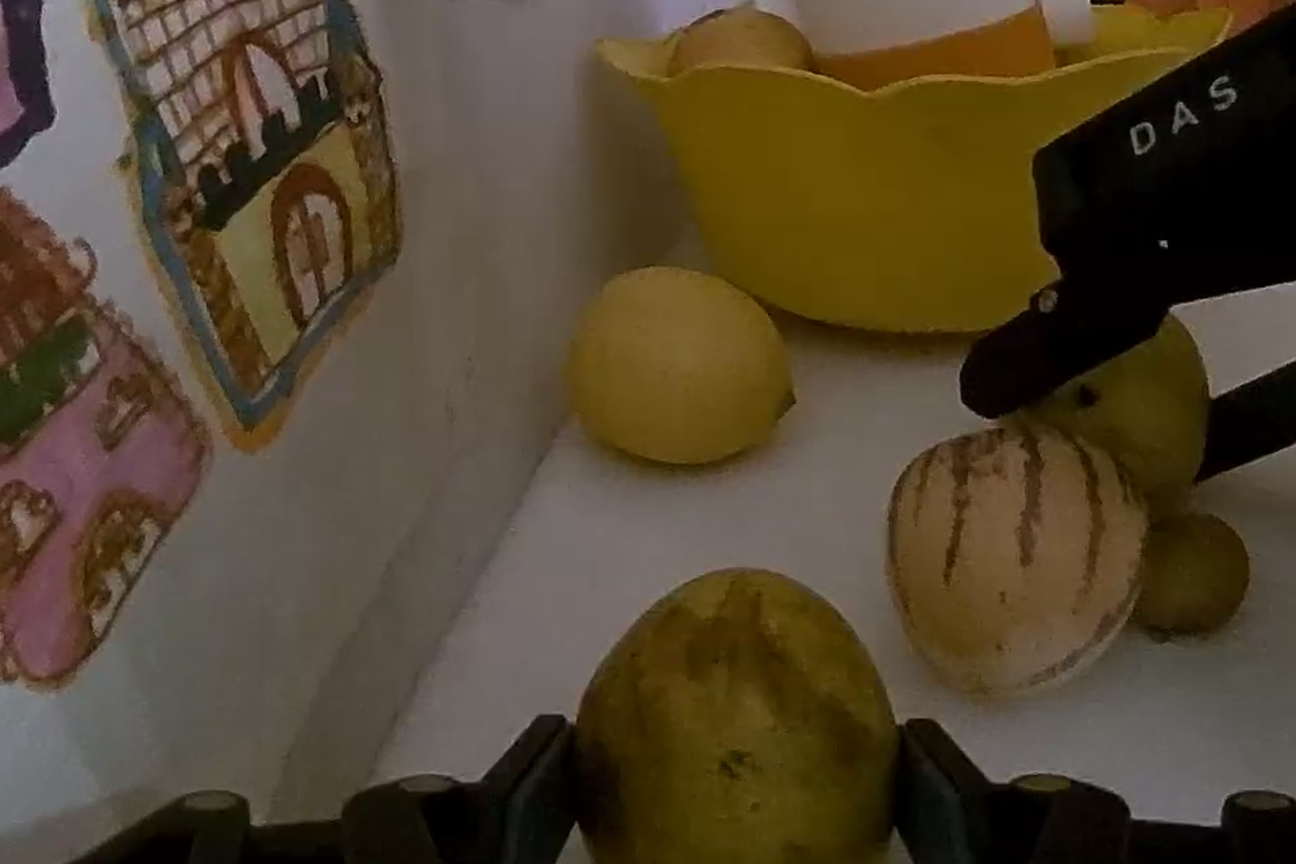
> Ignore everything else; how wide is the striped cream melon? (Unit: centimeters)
5.1 centimeters
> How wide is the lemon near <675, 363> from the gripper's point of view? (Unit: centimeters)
5.8 centimeters
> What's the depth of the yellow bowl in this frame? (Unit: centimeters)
27.6 centimeters
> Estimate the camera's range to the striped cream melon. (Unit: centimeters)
17.3 centimeters
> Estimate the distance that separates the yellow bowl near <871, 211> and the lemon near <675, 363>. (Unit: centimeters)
7.6 centimeters
